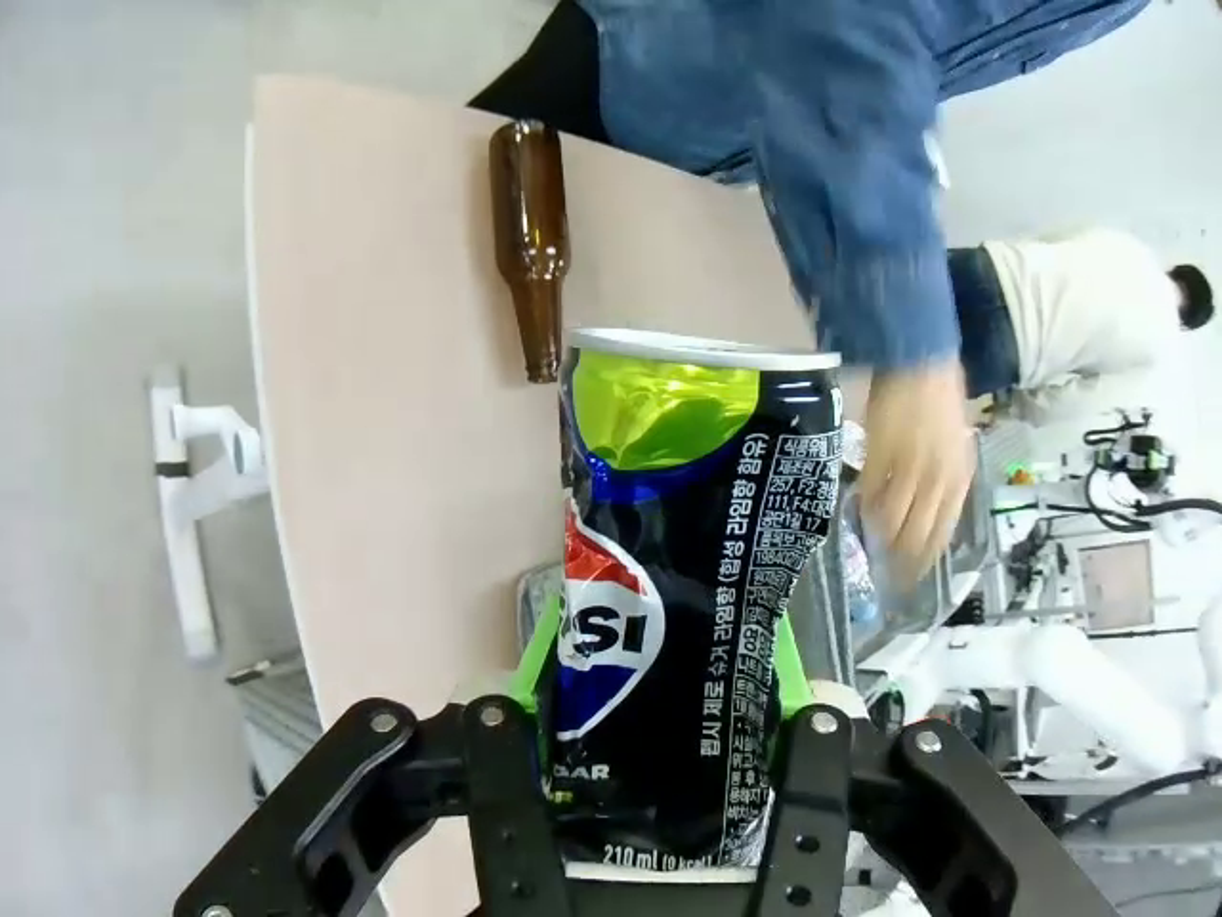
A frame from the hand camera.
1. gripper aperture needed for the brown bottle in millimetres?
Just about 55 mm.
2. How far does the tabletop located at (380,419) lie from the point of view of this shot in millimetres?
That's 425 mm.
3. Is the brown bottle nearer to the camera than the dark can, or the other way round?
The dark can is closer to the camera.
